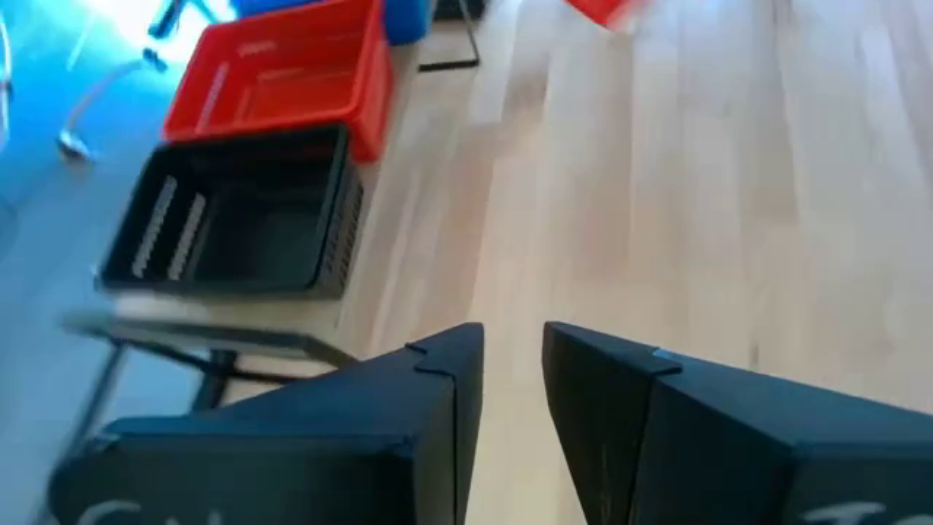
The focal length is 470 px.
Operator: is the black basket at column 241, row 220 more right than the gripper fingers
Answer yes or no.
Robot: No.
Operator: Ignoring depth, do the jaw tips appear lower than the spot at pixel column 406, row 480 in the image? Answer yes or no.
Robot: No.
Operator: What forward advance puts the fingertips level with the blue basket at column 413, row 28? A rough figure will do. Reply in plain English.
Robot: The axial distance from the jaws to the blue basket at column 413, row 28 is 35 cm.
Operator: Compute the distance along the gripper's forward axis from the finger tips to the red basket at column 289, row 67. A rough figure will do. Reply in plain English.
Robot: Along the tool axis, the red basket at column 289, row 67 sits beyond the tool tip by 35 cm.
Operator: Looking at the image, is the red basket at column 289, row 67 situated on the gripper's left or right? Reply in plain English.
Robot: The red basket at column 289, row 67 is positioned to the gripper's left.
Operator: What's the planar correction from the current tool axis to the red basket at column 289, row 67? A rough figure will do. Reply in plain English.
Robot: Aligning the claw with the red basket at column 289, row 67 in the tool frame takes 17 cm to the left and 8 cm up.
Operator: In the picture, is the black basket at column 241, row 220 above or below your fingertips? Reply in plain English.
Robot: In the picture, the black basket at column 241, row 220 is above the fingertips.
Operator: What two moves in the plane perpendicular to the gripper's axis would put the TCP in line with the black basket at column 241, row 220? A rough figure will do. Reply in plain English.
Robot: Aligning the claw with the black basket at column 241, row 220 in the tool frame takes 18 cm to the left and 3 cm down.
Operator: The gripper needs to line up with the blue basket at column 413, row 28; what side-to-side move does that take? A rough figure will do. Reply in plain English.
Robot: In the left-right direction, the blue basket at column 413, row 28 is displaced from the claw by 6 cm to the left.
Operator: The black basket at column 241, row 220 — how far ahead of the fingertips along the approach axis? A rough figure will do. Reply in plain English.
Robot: The remaining forward travel before the fingers are even with the black basket at column 241, row 220 is 25 cm.
